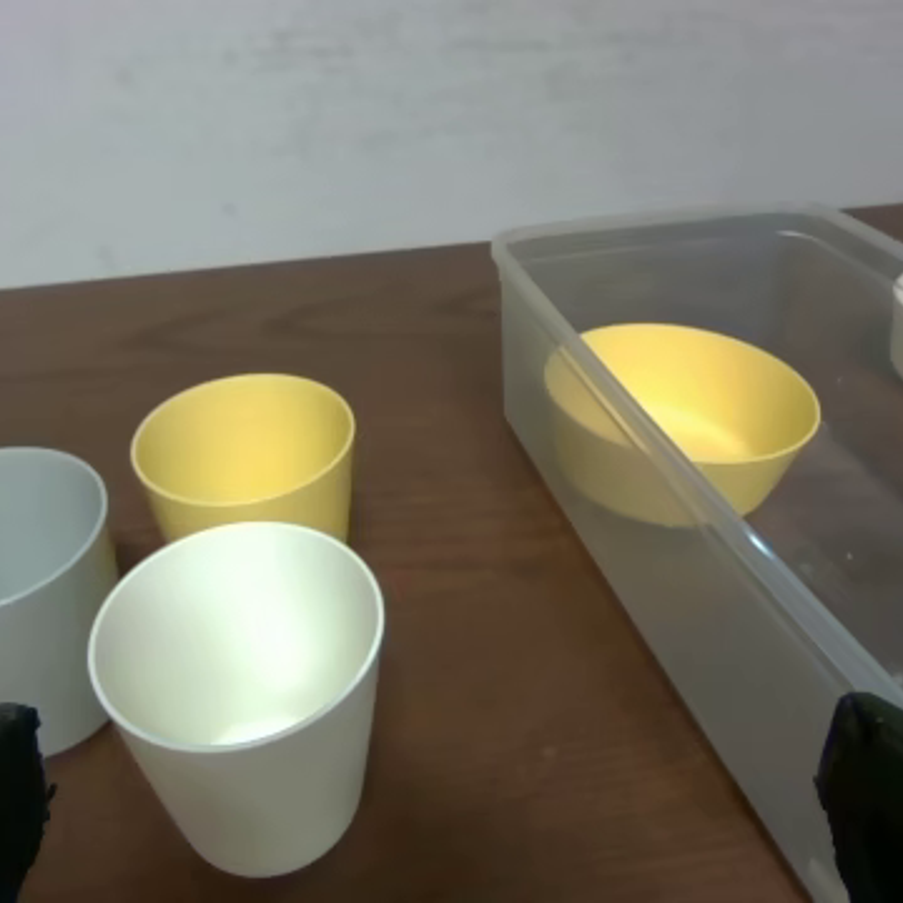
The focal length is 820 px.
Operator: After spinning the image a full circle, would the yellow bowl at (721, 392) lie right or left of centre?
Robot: right
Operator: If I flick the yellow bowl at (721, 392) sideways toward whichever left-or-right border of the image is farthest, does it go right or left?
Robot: left
